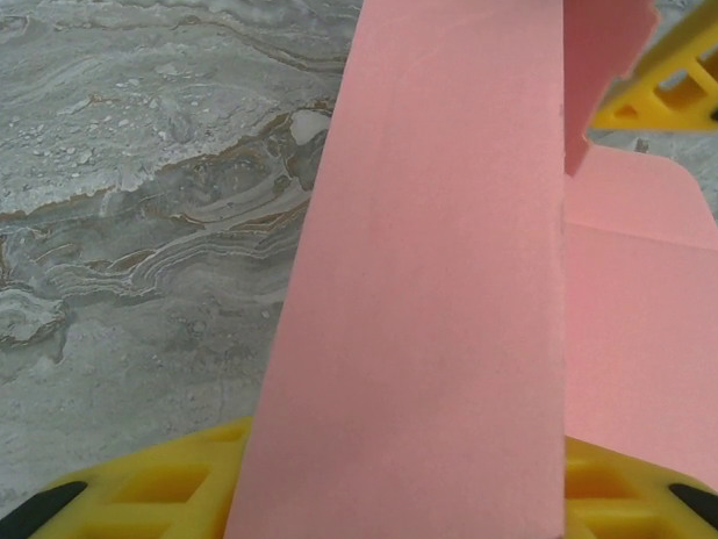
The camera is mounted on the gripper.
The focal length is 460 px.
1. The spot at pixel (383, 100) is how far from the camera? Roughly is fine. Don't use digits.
eight centimetres
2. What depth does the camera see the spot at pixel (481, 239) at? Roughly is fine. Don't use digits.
six centimetres
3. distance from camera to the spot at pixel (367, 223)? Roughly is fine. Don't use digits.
seven centimetres
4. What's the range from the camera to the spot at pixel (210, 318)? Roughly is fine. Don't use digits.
seventeen centimetres
